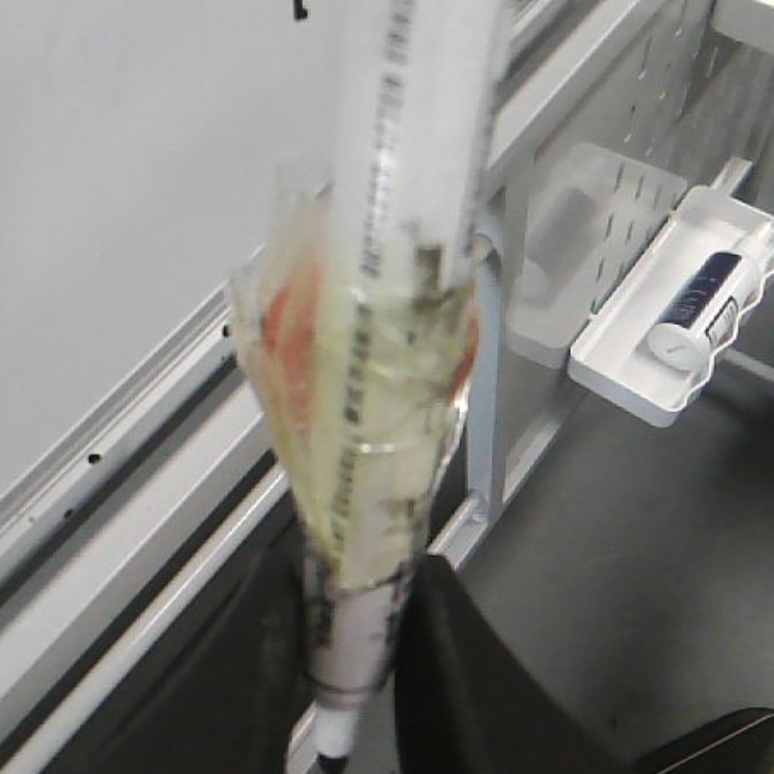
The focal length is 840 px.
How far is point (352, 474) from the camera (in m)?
0.085
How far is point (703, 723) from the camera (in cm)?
89.0
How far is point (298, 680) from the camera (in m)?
0.091
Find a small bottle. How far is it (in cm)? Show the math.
Location: (697, 320)
Edges: (696, 275), (739, 311)
Span in the image = √((739 - 696)² + (311 - 275)²) = 56 px
Actual span ≈ 4.0 cm
Distance = focal length × actual span / span in the image = 840 × 4.0 / 56 = 60.0 cm
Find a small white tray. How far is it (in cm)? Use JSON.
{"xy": [614, 363], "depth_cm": 60.1}
